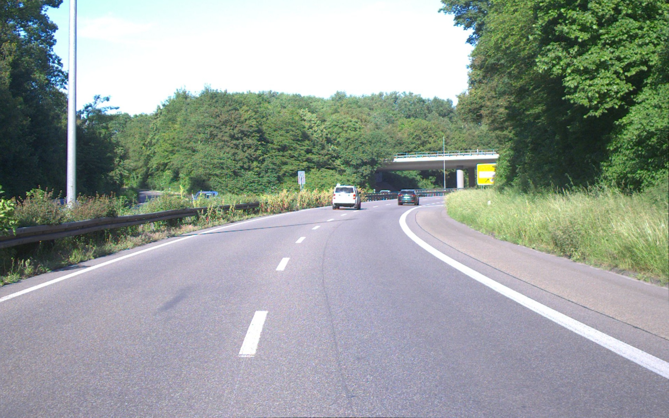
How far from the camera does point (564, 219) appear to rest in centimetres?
3010

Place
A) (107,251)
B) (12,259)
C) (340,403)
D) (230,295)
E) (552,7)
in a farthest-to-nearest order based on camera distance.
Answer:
(552,7), (107,251), (12,259), (230,295), (340,403)

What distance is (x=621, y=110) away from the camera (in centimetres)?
4304

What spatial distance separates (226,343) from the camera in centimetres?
1181

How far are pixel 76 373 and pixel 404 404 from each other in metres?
2.93

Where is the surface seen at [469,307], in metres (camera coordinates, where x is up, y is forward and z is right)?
(-1.37, 16.08, 1.84)

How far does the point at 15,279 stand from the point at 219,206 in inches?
1161

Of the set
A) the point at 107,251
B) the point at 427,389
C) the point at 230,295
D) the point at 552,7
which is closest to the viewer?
the point at 427,389

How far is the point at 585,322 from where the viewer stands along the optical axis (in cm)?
1454

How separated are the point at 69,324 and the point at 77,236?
1250cm

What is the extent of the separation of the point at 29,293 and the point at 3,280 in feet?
3.58

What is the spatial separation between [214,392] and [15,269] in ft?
39.7

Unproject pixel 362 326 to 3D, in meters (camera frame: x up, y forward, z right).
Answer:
(-1.40, 13.74, 0.35)

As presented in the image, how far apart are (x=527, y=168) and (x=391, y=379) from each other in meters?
63.3

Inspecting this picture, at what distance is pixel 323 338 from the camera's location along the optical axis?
40.8 feet

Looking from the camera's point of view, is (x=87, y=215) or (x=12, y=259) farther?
(x=87, y=215)

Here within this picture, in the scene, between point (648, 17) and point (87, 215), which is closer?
point (87, 215)

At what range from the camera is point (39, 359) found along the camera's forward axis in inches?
421

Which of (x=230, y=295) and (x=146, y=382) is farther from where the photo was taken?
(x=230, y=295)

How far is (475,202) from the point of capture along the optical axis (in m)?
58.7

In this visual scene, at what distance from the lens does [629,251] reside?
77.6 ft

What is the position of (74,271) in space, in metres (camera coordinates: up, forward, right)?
(-1.20, 21.66, -4.68)

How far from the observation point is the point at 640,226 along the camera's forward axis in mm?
21914
